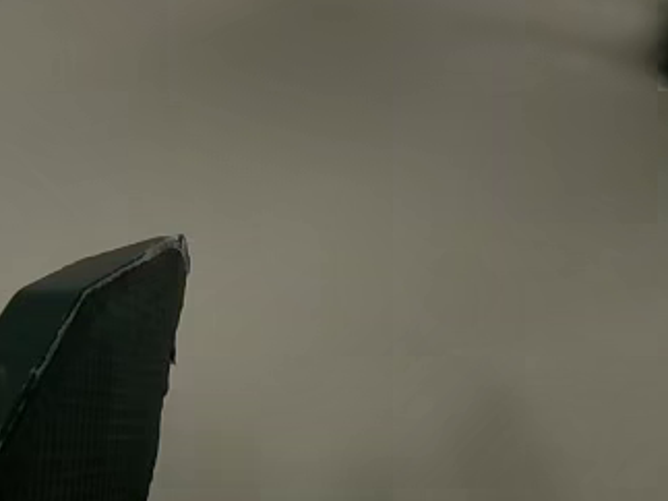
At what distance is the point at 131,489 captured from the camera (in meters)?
0.085

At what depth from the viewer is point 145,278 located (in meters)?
0.091

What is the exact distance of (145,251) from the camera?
0.302ft

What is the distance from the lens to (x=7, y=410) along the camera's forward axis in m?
0.064
